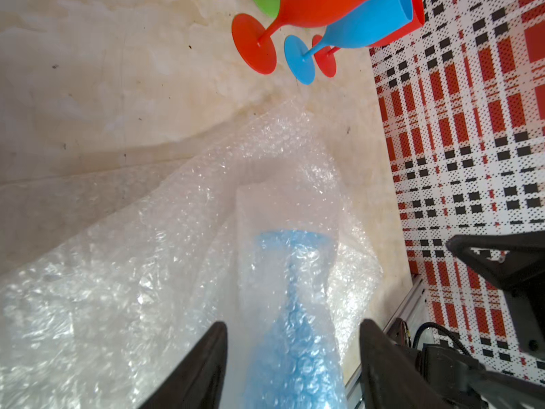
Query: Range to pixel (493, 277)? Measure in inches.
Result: 7 inches.
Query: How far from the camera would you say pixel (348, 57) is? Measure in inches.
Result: 20 inches.
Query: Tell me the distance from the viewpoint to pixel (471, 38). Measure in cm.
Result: 50 centimeters.
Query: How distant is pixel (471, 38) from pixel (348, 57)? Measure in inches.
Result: 12 inches.
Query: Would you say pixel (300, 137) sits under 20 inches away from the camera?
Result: Yes.
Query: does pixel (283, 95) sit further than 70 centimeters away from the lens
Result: No.
